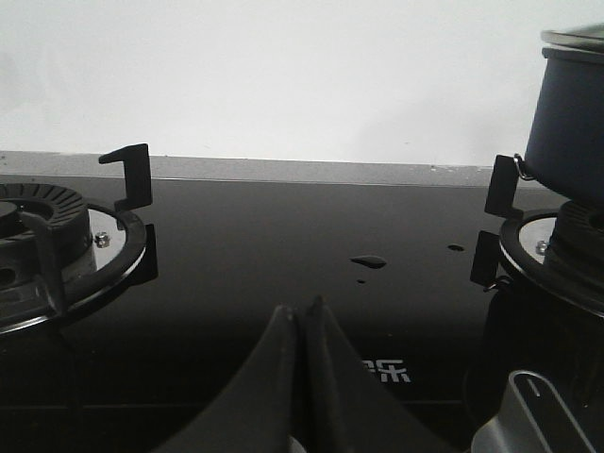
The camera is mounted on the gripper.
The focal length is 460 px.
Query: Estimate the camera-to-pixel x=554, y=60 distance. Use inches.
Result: 11.6 inches
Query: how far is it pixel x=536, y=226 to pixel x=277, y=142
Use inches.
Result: 11.6 inches
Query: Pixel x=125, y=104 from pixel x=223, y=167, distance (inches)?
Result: 5.1 inches
